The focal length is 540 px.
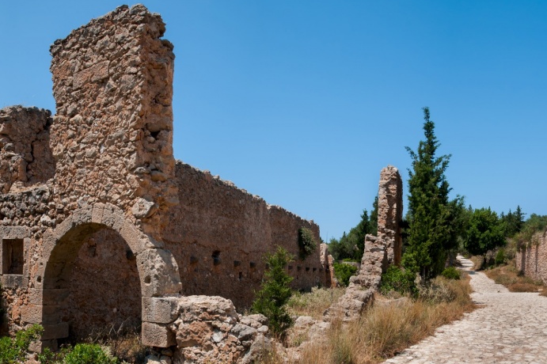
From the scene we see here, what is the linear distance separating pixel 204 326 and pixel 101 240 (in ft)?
14.6

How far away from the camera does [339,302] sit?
12.5m

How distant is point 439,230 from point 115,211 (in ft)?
41.5

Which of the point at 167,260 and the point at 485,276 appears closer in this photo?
the point at 167,260

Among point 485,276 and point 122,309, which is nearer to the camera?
point 122,309

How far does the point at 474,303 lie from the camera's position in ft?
59.0

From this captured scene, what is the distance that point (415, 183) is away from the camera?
18.6 m

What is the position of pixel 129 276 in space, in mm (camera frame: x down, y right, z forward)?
(1956, -2979, 10950)

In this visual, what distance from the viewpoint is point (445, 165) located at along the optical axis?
18.8m

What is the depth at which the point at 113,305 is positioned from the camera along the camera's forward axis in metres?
10.5

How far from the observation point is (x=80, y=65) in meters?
8.76

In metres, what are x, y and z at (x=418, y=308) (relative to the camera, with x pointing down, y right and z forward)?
(2.78, 3.14, 12.41)

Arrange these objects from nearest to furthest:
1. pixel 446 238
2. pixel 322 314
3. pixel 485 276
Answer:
pixel 322 314
pixel 446 238
pixel 485 276

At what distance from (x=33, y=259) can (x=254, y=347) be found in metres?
4.41

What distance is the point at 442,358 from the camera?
8.86 m

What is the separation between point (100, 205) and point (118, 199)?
15.0 inches

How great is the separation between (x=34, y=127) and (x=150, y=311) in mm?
5582

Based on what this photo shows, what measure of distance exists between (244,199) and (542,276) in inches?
909

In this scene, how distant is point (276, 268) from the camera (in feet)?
32.5

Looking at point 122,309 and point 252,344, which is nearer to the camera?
point 252,344

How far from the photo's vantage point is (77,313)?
386 inches

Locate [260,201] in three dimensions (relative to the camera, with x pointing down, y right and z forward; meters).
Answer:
(0.60, -0.45, 16.83)

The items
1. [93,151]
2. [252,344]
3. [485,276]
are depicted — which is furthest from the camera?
[485,276]
